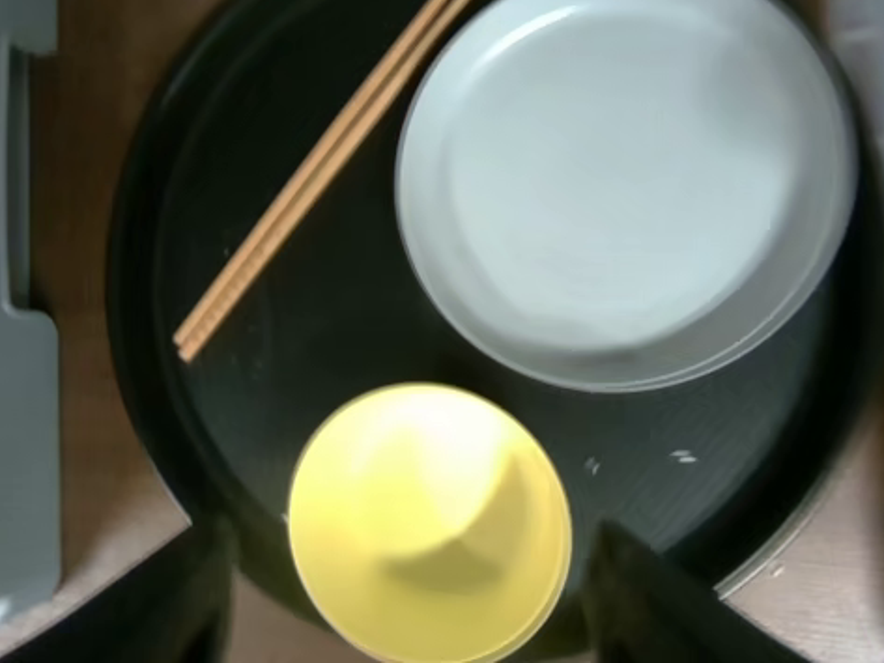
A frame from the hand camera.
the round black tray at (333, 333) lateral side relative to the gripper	left
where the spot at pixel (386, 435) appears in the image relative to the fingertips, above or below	above
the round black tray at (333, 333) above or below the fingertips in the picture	above
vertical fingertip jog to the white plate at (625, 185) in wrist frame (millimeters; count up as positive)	+14
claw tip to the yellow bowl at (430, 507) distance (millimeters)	202
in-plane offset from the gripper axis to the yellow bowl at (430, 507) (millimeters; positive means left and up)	[-11, -128]
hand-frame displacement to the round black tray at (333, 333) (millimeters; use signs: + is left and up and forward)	[+39, -63, +211]
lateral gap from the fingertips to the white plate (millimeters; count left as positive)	-99
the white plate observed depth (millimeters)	278
